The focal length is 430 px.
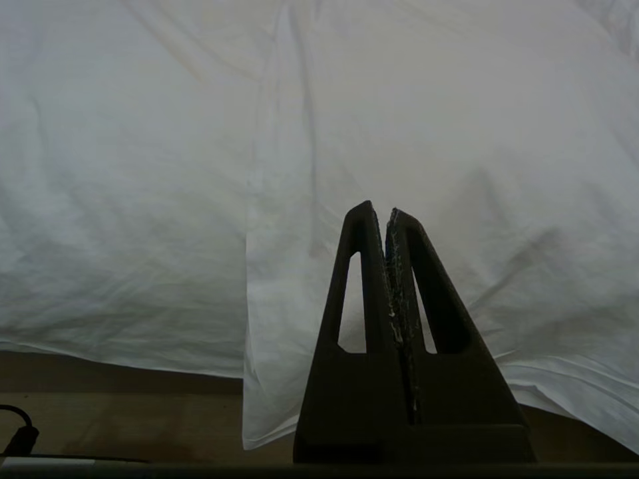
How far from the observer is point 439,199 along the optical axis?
31.7cm

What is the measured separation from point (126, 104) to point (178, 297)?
179 mm

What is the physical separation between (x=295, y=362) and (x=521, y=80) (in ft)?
0.99

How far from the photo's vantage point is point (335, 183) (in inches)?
13.43

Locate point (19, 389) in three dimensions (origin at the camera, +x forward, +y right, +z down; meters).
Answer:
(0.808, -0.534, 0.269)

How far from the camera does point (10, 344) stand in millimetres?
441

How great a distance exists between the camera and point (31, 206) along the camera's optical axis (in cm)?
37.3

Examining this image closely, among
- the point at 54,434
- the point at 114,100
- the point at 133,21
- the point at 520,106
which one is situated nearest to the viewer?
the point at 520,106

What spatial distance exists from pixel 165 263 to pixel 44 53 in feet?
0.83

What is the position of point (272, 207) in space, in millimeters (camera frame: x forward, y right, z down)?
(357, -38, -26)

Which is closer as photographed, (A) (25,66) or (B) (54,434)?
(A) (25,66)

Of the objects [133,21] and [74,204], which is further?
[133,21]

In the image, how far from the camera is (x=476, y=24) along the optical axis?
411mm

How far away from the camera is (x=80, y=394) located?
0.81 meters

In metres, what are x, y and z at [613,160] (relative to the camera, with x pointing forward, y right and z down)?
(0.318, 0.229, -0.062)

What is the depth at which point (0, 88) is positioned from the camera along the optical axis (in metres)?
0.41

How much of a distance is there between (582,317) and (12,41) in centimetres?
59.4

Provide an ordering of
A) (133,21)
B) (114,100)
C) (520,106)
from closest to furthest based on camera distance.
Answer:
1. (520,106)
2. (114,100)
3. (133,21)

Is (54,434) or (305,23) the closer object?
(305,23)

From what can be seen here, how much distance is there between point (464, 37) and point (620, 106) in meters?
0.15

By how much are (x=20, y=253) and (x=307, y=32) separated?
1.078 ft

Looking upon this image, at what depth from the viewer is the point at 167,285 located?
0.38 meters

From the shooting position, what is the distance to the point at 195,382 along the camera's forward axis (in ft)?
2.62
